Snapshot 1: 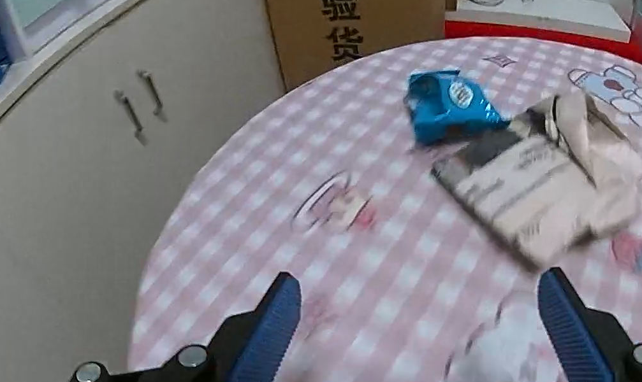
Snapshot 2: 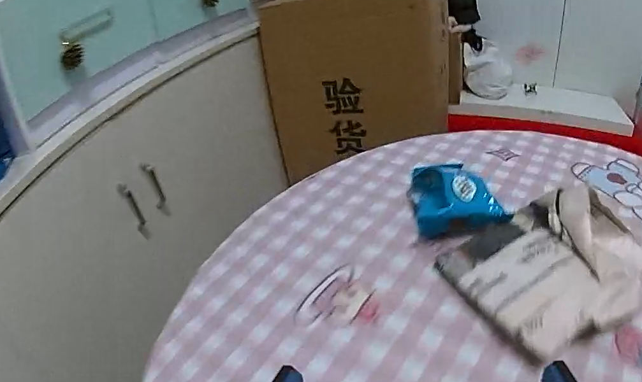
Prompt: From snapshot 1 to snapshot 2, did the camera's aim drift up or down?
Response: up

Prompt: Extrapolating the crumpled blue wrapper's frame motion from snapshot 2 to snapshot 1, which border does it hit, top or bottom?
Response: top

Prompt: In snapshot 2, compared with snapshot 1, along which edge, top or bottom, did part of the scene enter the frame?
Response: top

